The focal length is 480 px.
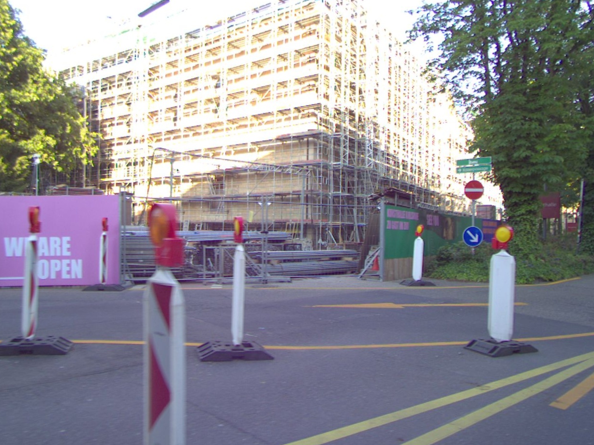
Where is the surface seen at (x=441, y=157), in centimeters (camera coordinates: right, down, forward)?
(1745, -764, 6067)

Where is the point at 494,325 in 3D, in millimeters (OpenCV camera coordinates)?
(2478, 1262, 6372)

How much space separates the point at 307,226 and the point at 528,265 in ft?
71.4

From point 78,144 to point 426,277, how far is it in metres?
37.5

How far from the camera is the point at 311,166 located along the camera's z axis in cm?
3591

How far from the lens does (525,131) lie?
15.7 meters

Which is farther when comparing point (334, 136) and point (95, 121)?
point (95, 121)

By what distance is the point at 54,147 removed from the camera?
4027cm

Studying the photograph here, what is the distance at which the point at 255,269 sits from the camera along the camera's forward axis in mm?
12271

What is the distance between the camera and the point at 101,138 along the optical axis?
47.9m

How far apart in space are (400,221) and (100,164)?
4212cm

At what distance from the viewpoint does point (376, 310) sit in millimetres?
8397

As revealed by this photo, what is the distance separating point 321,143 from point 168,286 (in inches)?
1125

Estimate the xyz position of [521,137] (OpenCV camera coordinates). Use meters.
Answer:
(6.75, -2.46, 15.41)

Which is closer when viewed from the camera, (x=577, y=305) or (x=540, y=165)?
(x=577, y=305)

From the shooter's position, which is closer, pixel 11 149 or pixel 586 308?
pixel 586 308

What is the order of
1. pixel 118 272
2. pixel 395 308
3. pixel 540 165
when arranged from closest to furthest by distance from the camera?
pixel 395 308 → pixel 118 272 → pixel 540 165

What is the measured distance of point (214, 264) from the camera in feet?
38.3

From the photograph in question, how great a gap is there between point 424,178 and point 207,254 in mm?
51586

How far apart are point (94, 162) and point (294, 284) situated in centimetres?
4498

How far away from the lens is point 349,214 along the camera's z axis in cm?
4182

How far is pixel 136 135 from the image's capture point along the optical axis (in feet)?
151

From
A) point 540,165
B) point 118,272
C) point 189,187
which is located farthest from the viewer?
point 189,187
